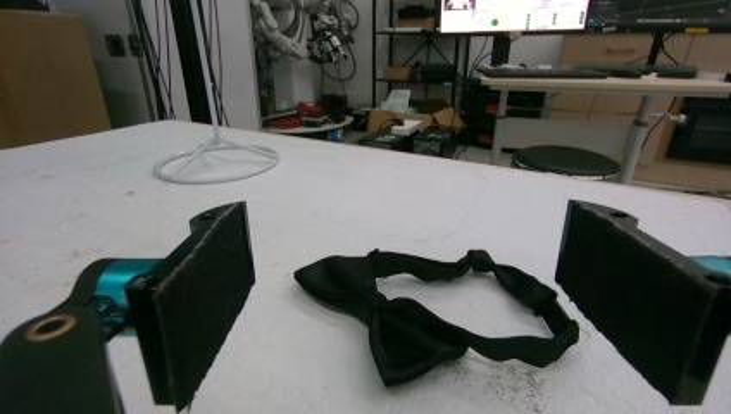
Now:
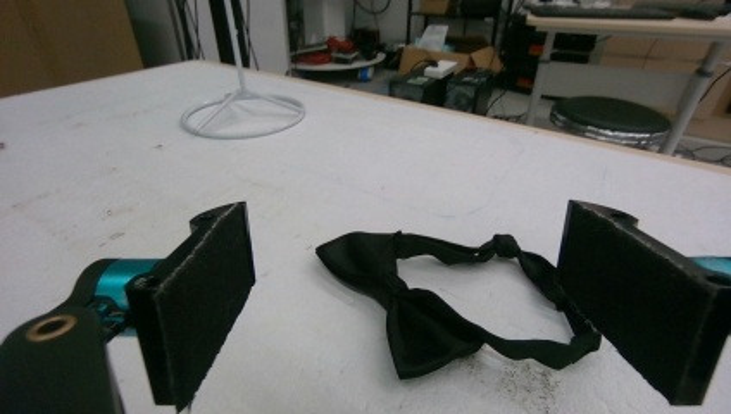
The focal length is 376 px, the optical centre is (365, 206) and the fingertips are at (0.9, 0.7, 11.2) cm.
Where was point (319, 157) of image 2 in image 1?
[294, 196]
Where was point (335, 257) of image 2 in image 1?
[314, 279]
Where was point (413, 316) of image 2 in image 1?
[395, 325]
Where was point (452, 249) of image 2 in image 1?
[429, 264]
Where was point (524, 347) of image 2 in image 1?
[508, 344]
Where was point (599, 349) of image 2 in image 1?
[577, 343]
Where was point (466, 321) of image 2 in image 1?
[448, 325]
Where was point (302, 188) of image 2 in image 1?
[278, 223]
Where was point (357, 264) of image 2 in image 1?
[336, 283]
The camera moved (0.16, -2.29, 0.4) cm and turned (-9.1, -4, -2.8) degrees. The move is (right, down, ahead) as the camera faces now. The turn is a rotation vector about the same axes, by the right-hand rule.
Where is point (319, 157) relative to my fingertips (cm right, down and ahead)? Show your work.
Match in image 1: (294, 196)
Lens distortion: small
Corrected for the turn = (294, 196) rotated by (9.1, 4, 2.8) degrees = (322, 133)
Shift in y = 133 − 157 = -24 px
Pixels from centre = 133 − 206 = -73 px
Depth = (focal length × move down − pixels from centre × move ahead) ÷ shift = (376 × (-2.29) − (-73) × 0.4) ÷ (-24) = (-861.04 − (-29.2)) ÷ (-24) = -831.84 ÷ (-24) = 34.7 cm
Right of the camera = (x − centre x) × depth ÷ focal length = (319 − 365) × 34.7 ÷ 376 = -4.2 cm
Down from the camera = (y − centre y) × depth ÷ focal length = (157 − 206) × 34.7 ÷ 376 = -4.5 cm
From the fingertips = (right, down, depth) − fingertips = (-4.2, -4.5, 34.7) − (0.9, 0.7, 11.2) = (-5.1, -5.2, 23.5) cm
Between the fingers? no
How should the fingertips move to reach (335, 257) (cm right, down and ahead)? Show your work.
Match in image 1: (314, 279)
Lens distortion: small
Corrected for the turn = (314, 279) rotated by (9.1, 4, 2.8) degrees = (339, 216)
Shift in y = 216 − 257 = -41 px
Pixels from centre = 216 − 206 = 10 px
Depth = (focal length × move down − pixels from centre × move ahead) ÷ shift = (376 × (-2.29) − 10 × 0.4) ÷ (-41) = (-861.04 − 4) ÷ (-41) = -865.04 ÷ (-41) = 21.1 cm
Right of the camera = (x − centre x) × depth ÷ focal length = (335 − 365) × 21.1 ÷ 376 = -1.7 cm
Down from the camera = (y − centre y) × depth ÷ focal length = (257 − 206) × 21.1 ÷ 376 = 2.9 cm
From the fingertips = (right, down, depth) − fingertips = (-1.7, 2.9, 21.1) − (0.9, 0.7, 11.2) = (-2.6, 2.2, 9.9) cm
Between the fingers? no
